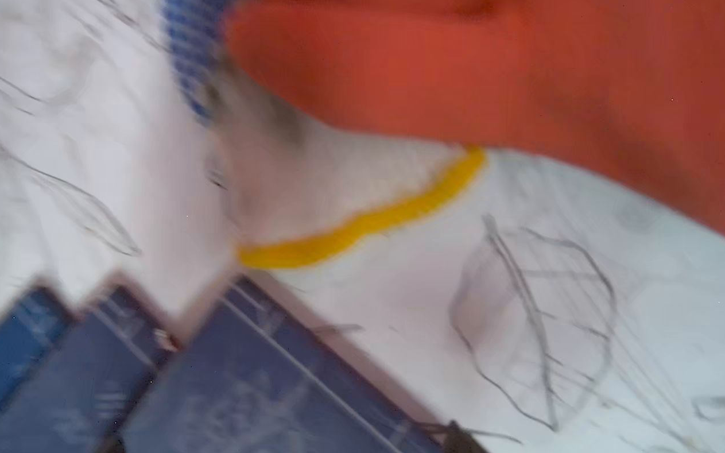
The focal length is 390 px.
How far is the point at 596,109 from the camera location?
0.092 metres

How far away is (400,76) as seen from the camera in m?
0.089

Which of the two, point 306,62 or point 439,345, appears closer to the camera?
point 306,62

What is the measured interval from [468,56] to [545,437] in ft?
0.336

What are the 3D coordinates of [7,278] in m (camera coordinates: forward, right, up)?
(0.147, -0.161, -0.022)

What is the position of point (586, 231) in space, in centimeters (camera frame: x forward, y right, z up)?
(11.4, 5.6, -0.1)

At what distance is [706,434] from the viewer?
11.7cm

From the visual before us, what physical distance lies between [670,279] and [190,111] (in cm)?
14.2

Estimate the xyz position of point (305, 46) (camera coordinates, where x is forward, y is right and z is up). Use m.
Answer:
(0.086, -0.013, 0.037)

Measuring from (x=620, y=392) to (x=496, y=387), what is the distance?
0.097 feet

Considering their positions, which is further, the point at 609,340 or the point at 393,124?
the point at 609,340

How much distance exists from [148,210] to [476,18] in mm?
117

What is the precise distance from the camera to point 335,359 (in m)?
0.125

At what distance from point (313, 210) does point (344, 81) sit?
0.037 metres

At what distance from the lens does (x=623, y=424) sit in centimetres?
12.0

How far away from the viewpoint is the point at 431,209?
0.108 m

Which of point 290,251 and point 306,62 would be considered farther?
point 290,251

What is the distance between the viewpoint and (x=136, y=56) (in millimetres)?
125

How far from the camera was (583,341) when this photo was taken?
0.118 meters

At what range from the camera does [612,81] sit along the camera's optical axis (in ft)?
0.289
